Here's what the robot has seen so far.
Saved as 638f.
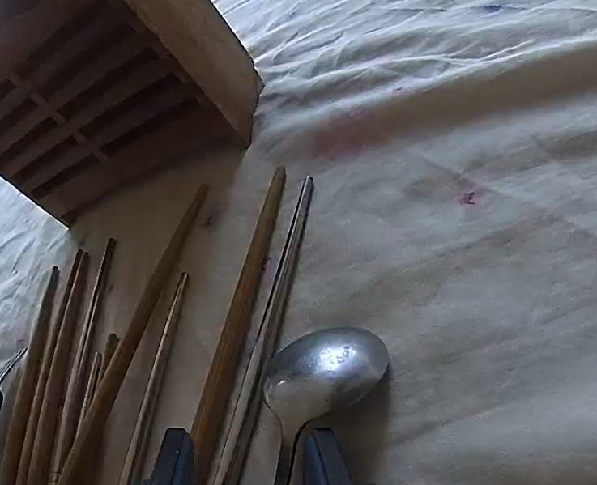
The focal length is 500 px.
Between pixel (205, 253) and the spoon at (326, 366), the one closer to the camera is the spoon at (326, 366).
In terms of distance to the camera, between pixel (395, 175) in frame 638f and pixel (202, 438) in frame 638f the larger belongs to pixel (395, 175) in frame 638f.
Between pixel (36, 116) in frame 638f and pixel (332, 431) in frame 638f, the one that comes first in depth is pixel (332, 431) in frame 638f.
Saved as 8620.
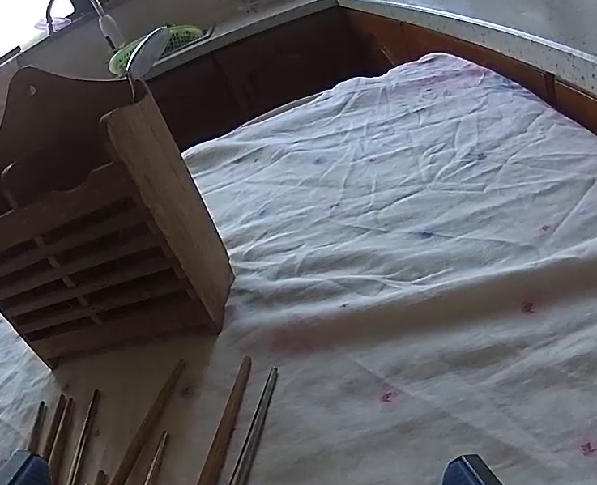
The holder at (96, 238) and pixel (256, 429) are 0.13 m apart.
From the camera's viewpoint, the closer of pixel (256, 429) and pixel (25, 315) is pixel (256, 429).
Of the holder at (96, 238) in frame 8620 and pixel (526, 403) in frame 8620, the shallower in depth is pixel (526, 403) in frame 8620.
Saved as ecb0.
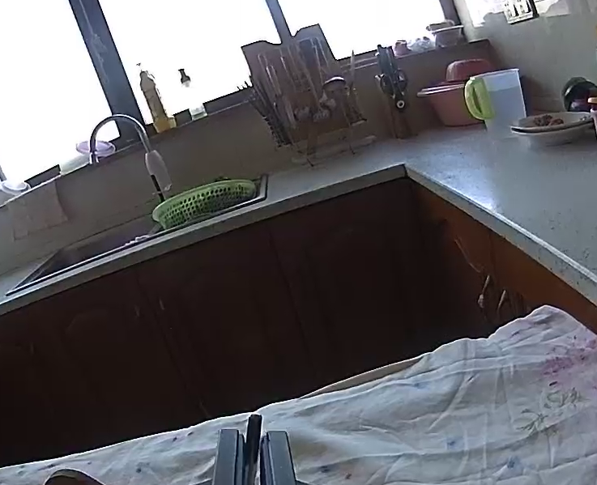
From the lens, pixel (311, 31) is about 1.55 m away.
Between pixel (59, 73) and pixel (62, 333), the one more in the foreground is pixel (62, 333).
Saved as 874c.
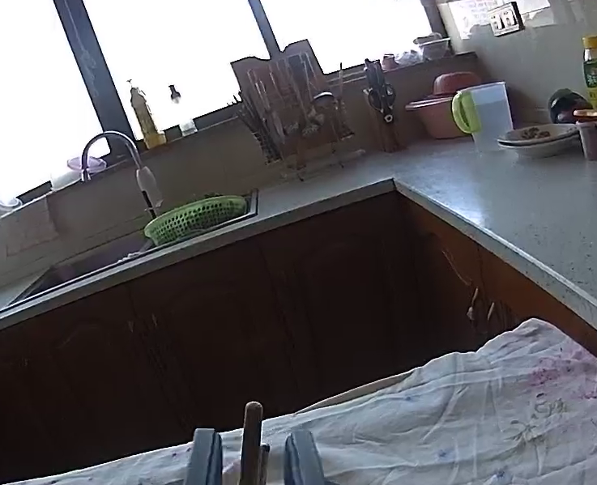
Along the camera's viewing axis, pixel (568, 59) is 1.08 m out.
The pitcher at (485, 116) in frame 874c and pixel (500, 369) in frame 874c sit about 0.83 m from each other.
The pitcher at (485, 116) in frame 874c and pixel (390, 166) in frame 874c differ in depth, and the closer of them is the pitcher at (485, 116) in frame 874c.
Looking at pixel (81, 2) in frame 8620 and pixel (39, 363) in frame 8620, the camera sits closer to pixel (39, 363) in frame 8620.
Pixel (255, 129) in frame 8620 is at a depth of 0.55 m.
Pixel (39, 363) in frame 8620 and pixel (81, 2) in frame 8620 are 1.69 m apart.
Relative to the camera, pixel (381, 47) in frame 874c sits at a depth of 1.77 m.
